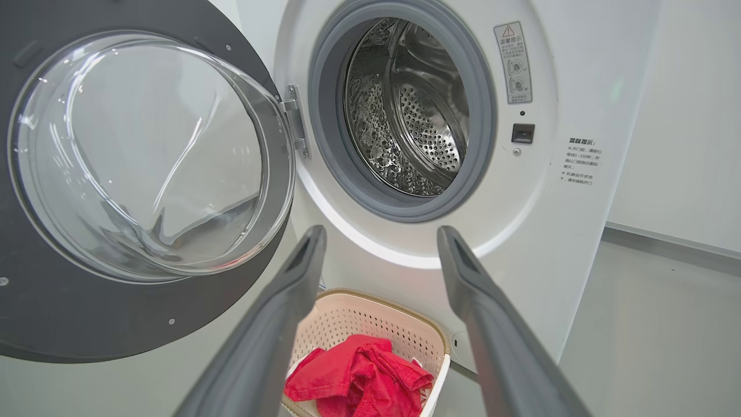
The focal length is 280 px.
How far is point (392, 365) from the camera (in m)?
0.452
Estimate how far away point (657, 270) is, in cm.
66.6
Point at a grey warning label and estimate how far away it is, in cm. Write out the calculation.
Location: (510, 38)
Edges: (506, 24), (522, 102)
Size in pixels = √((522 - 506)² + (102 - 24)²) = 80 px
Actual size ≈ 7.5 cm
Depth = focal length × actual size / size in pixels = 280 × 7.5 / 80 = 26.2 cm
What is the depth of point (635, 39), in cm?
21.0
